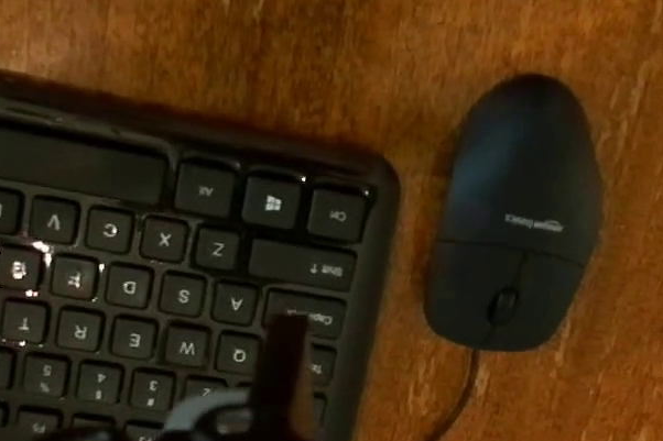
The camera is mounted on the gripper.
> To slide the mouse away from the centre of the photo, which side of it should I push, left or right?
left
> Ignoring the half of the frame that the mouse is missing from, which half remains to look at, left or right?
right
